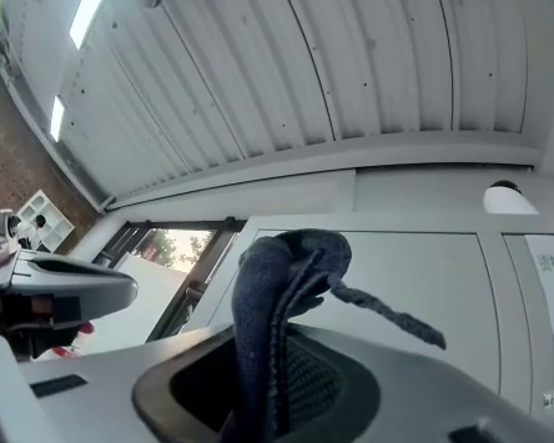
- Which lies at a shorter distance from the camera: the cloth at (276,290) or the spot at (308,145)?
= cloth at (276,290)
- What's the distance to the spot at (292,150) from the camera position (feet)? Roughly is fine.
= 4
- Estimate the camera's range to the spot at (107,195). Give it in feet. Roughly is fine.
= 11
- Is it the case that the spot at (281,266) lies farther from the camera than the spot at (141,253)?
= no
